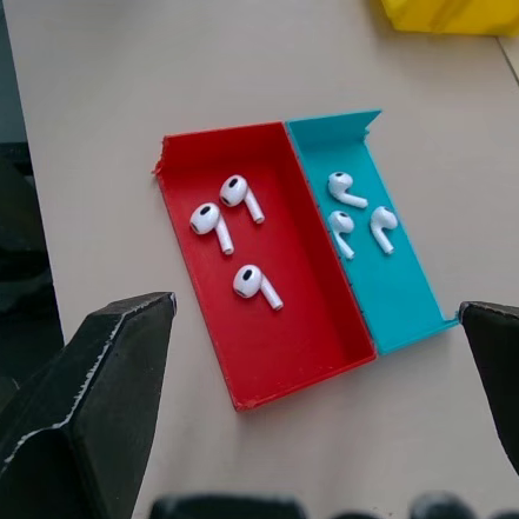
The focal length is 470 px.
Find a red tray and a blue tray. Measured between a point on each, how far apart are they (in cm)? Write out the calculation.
Red tray: at (306, 341), depth ≈ 26.3 cm
Blue tray: at (406, 306), depth ≈ 29.2 cm
Gap across the image ≈ 6.6 cm
Depth gap = 29.2 − 26.3 = 2.9 cm
Total distance = √(gap across the image² + depth gap²) = √(6.6² + 2.9²) = 7.2 cm
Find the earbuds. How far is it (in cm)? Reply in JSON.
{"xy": [206, 219], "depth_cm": 25.8}
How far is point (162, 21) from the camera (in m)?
0.31
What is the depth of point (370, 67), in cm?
35.7
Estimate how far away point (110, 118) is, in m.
0.28
